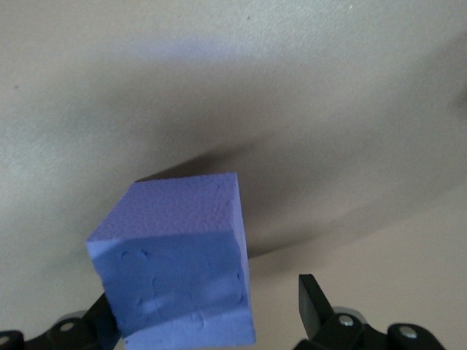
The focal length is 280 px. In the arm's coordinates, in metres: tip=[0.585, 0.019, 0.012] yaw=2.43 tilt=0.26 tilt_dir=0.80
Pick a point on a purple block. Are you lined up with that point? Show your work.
Purple block: pixel (175, 259)
Spot straight below the gripper: (218, 261)
Offset right in the picture ≈ -0.011 m
Offset up in the picture ≈ 0.050 m
Picture right, in the arm's axes = (cos(yaw), sin(yaw)) = (cos(2.43), sin(2.43)) = (-0.757, 0.653)
Picture up, in the arm's axes = (-sin(yaw), cos(yaw)) = (-0.653, -0.757)
Move = offset right × picture right + offset up × picture up = -0.011 × (-0.757, 0.653) + 0.050 × (-0.653, -0.757) = (-0.024, -0.045) m
New position = tip + move = (0.585, 0.019) + (-0.024, -0.045) = (0.561, -0.026) m
Distance to move = √((-0.024)² + (-0.045)²) = 0.051 m
Lined up (within 0.02 m)? 0.051 ≥ 0.02, so no
